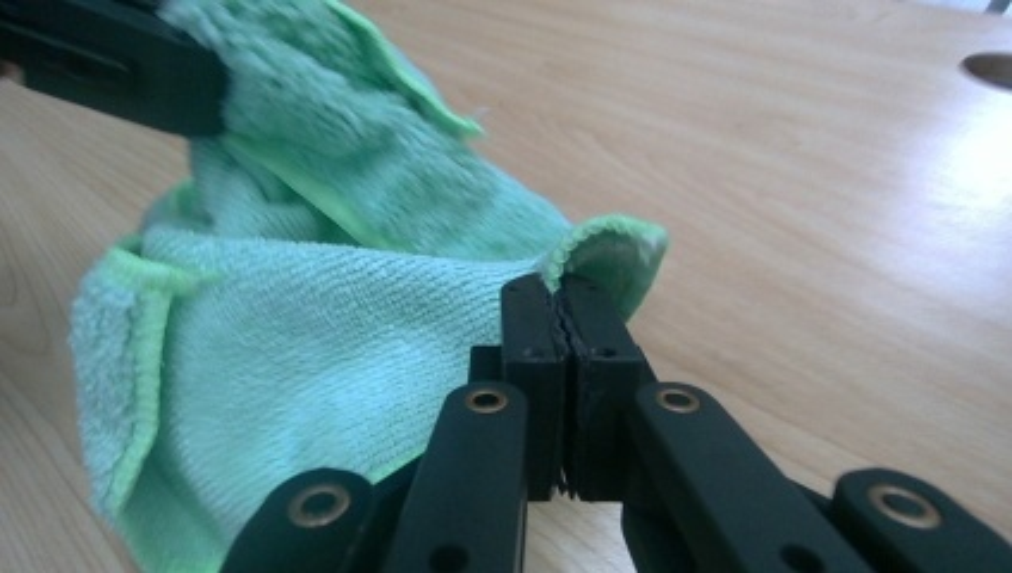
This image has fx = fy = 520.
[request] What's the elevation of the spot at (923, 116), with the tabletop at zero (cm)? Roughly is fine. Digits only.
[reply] 0
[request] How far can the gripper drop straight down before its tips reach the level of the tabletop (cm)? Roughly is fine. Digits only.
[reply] 6
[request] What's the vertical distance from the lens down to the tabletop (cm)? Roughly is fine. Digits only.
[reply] 15
